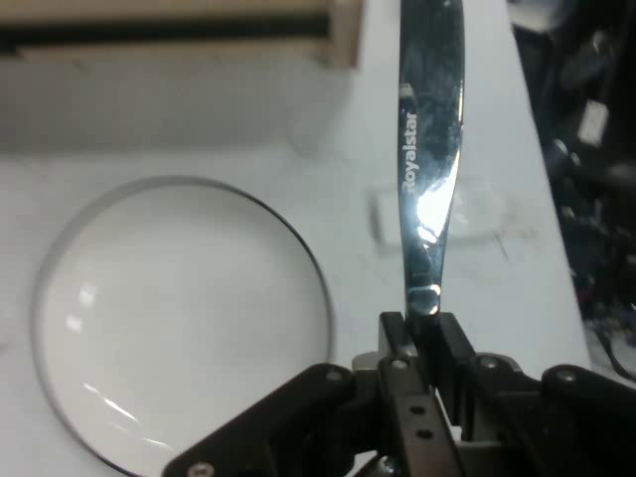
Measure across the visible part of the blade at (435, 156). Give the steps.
Actual size ≈ 1.7 cm
Edge pixels: (398, 156), (459, 157)
Size in the image = sqrt((459 - 398)^2 + (157 - 156)^2) = 61 px
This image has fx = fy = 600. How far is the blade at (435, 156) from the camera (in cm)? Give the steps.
Depth = focal length * actual size / size in the image = 600 * 1.7 / 61 = 16.7 cm
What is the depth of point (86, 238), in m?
0.377
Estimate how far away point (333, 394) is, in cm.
12.7
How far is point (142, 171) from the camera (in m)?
0.389
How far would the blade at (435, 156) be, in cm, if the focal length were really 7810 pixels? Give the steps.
Depth = focal length * actual size / size in the image = 7810 * 1.7 / 61 = 217.7 cm
